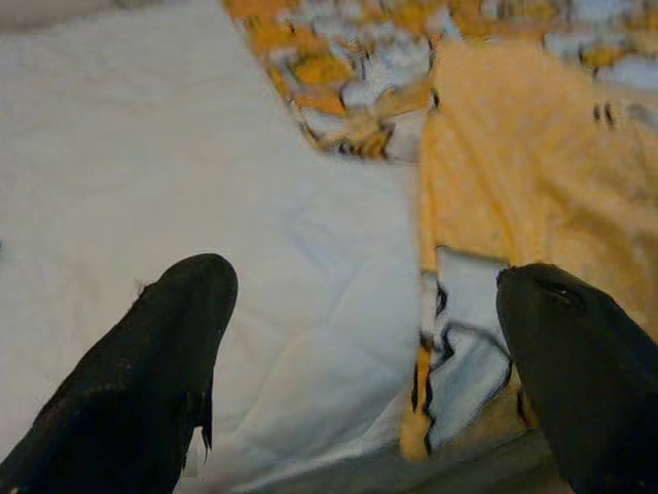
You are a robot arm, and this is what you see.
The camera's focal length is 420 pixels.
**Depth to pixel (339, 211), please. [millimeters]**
About 464 mm.

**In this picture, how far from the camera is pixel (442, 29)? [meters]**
I'd estimate 0.751 m.

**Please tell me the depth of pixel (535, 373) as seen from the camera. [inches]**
3.4 in from the camera.

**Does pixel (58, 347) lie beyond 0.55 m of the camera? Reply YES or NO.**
NO

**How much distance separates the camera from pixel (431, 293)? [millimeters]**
Approximately 393 mm.

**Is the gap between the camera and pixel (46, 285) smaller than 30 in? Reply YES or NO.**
YES

